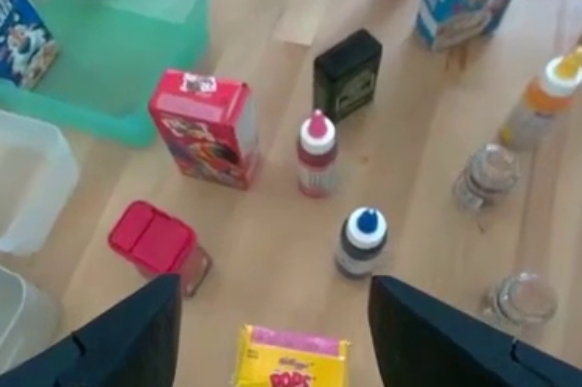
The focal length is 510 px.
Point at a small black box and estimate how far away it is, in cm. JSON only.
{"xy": [349, 75], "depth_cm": 44.0}
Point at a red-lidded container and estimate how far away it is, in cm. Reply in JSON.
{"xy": [153, 237], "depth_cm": 40.1}
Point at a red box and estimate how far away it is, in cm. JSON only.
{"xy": [206, 125], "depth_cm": 39.7}
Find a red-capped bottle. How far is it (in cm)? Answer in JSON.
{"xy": [316, 153], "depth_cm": 40.4}
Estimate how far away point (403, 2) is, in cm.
55.4
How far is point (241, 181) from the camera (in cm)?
47.6
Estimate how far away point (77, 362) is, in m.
0.07
